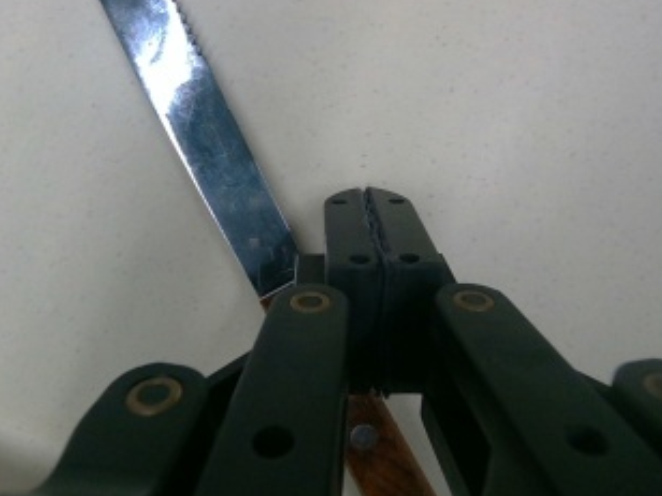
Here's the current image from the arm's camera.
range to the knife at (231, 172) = 4 inches
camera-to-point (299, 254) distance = 4 inches
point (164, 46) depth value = 4 inches
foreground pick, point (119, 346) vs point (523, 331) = point (523, 331)
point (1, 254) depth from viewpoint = 4 inches
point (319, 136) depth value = 4 inches
